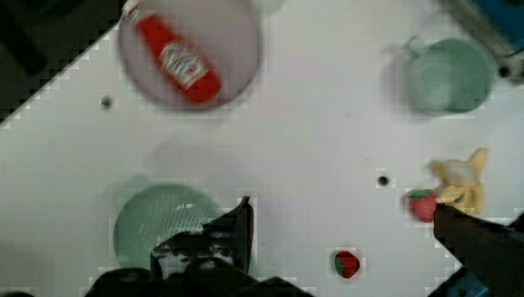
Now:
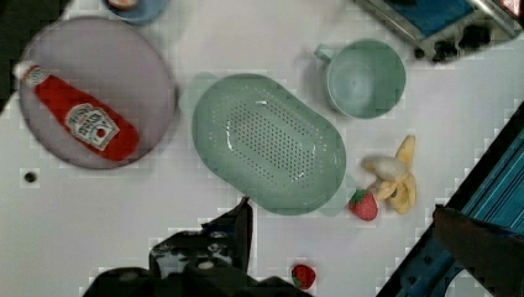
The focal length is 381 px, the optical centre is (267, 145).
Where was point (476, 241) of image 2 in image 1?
on the gripper
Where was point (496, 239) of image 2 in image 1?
on the gripper
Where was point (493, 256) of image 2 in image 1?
on the gripper
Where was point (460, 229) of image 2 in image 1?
on the gripper
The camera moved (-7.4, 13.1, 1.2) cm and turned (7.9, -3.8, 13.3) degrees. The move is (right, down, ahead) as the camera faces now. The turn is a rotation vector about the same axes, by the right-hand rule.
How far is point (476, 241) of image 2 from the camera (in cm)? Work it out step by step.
In image 1: it moves with the camera, so can't triangulate
Depth ~ 13.9 cm
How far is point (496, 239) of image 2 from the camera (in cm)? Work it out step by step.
In image 1: it moves with the camera, so can't triangulate
Depth ~ 12.7 cm
